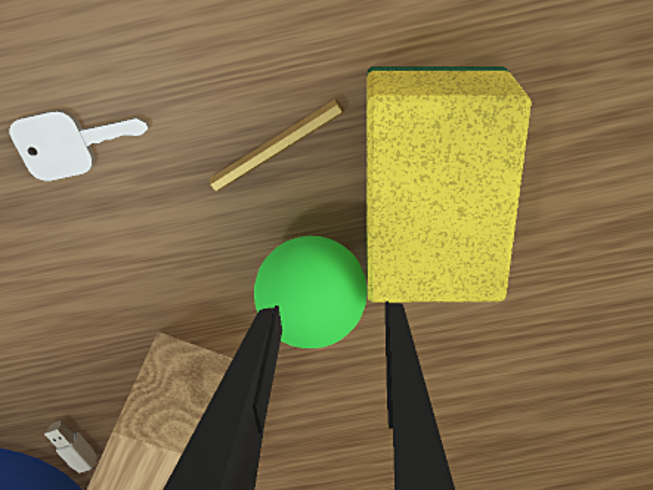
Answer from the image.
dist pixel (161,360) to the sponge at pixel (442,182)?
0.161 metres.
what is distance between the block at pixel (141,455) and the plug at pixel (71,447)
0.102 metres.
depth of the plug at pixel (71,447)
0.345 metres.
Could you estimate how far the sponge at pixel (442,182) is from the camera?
0.222 metres.
